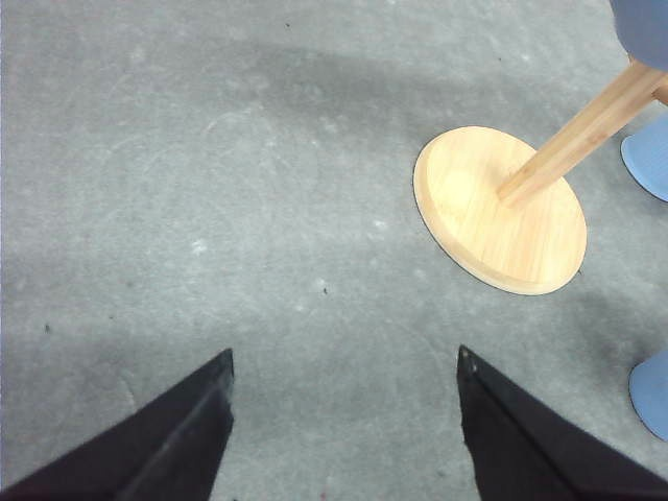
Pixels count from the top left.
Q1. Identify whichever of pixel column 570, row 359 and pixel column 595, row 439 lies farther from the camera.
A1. pixel column 570, row 359

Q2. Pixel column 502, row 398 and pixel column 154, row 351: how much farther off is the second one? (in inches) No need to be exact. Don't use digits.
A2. six inches

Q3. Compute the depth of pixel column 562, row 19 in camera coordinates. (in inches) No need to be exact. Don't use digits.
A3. twenty-four inches

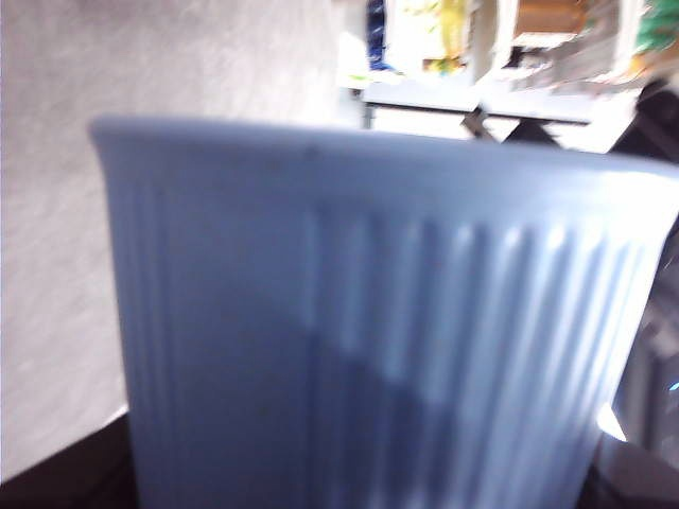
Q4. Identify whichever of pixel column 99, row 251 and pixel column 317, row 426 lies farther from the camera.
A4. pixel column 99, row 251

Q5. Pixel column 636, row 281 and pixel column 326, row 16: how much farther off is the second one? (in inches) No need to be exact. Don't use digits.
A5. twenty-three inches

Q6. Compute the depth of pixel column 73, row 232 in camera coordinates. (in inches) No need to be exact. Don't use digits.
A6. ten inches

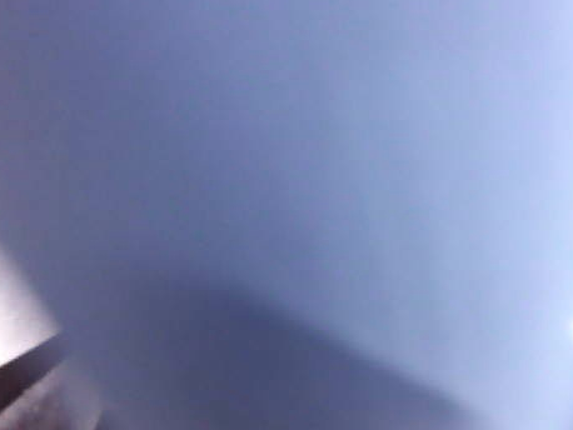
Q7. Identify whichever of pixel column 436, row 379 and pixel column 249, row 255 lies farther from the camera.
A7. pixel column 249, row 255

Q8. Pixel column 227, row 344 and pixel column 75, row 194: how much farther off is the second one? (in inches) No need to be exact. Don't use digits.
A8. two inches

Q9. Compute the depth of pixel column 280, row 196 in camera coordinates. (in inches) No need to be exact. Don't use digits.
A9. seven inches

